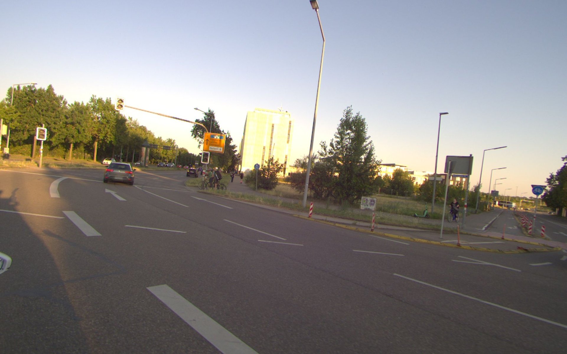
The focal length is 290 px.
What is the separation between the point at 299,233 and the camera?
30.2 feet

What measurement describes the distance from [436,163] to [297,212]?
14.8 metres

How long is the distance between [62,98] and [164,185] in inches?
1373

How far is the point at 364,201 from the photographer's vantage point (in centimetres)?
2292

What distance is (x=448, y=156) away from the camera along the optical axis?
18905 millimetres

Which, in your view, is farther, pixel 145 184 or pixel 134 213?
pixel 145 184

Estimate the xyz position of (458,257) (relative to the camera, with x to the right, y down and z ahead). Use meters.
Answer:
(5.14, 2.06, 8.61)

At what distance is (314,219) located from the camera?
1306cm

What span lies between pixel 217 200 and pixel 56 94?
44.2 meters

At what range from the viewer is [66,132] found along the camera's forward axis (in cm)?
5168

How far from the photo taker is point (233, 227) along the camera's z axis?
8680 millimetres

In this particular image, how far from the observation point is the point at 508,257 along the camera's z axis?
968 cm

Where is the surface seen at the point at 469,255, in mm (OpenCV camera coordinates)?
(5853, 2159, 9217)

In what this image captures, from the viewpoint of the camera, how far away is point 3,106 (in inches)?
1455

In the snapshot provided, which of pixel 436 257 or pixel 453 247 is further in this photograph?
pixel 453 247

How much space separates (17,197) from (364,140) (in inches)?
800

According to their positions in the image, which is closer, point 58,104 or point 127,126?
point 58,104

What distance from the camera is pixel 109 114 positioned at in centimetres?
6077

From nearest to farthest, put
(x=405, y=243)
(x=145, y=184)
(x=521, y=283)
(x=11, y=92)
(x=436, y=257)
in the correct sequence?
(x=521, y=283) < (x=436, y=257) < (x=405, y=243) < (x=145, y=184) < (x=11, y=92)

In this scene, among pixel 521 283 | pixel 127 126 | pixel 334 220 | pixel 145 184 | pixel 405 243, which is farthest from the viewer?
pixel 127 126

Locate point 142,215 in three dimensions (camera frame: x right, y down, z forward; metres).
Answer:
(-4.25, 0.89, 8.69)

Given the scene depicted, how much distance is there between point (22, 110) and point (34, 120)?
2.09 m

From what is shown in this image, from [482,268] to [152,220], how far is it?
348 inches
